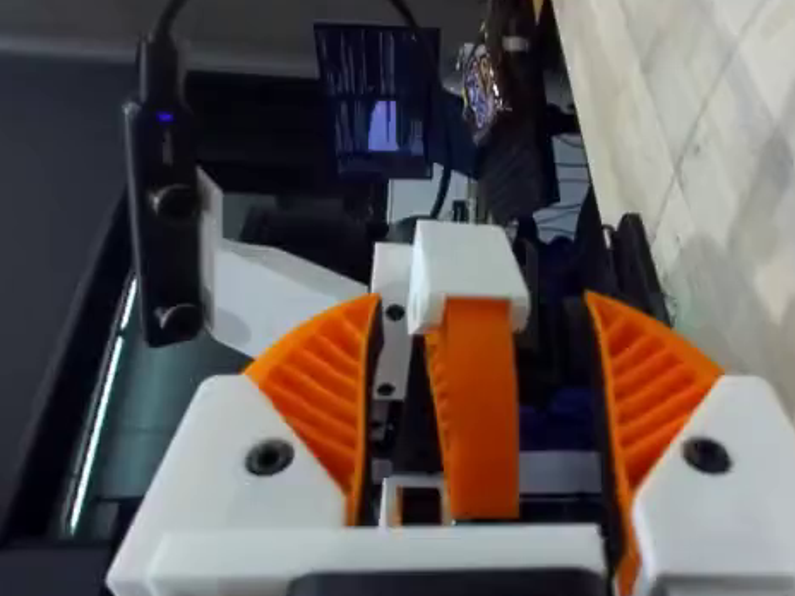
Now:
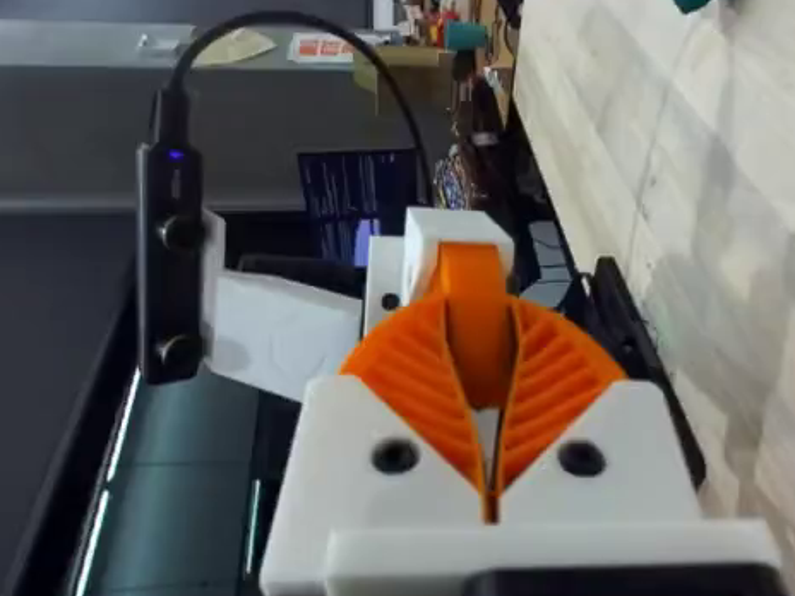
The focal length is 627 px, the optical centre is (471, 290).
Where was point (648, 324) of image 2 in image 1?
[668, 299]
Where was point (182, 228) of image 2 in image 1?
[176, 201]
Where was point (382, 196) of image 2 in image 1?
[401, 78]
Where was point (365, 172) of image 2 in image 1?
[385, 50]
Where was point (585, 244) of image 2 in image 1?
[611, 191]
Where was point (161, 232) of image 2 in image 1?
[154, 200]
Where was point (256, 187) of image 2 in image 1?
[269, 49]
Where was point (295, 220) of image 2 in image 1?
[308, 89]
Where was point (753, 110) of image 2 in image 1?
out of view
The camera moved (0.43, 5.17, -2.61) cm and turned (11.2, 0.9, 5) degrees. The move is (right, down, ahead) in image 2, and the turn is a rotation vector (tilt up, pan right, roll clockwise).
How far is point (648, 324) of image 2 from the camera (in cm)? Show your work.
Match in image 1: (668, 299)
Lens distortion: small
With the camera's turn undone = (668, 299) rotated by (-11.2, -0.9, -5) degrees = (666, 406)
Shift in y = 406 - 324 = 82 px
Pixels from centre = 406 - 290 = 116 px
Depth = (focal length · move down - pixels from centre · move ahead) / shift = (627 · 5.17 - 116 · (-2.61)) / 82 = (3241.59 - (-302.76)) / 82 = 3544.35 / 82 = 43.2 cm
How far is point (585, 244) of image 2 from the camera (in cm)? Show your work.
Match in image 1: (611, 191)
Lens distortion: small
With the camera's turn undone = (611, 191) rotated by (-11.2, -0.9, -5) degrees = (595, 303)
Shift in y = 303 - 244 = 59 px
Pixels from centre = 303 - 290 = 13 px
Depth = (focal length · move down - pixels from centre · move ahead) / shift = (627 · 5.17 - 13 · (-2.61)) / 59 = (3241.59 - (-33.93)) / 59 = 3275.52 / 59 = 55.5 cm
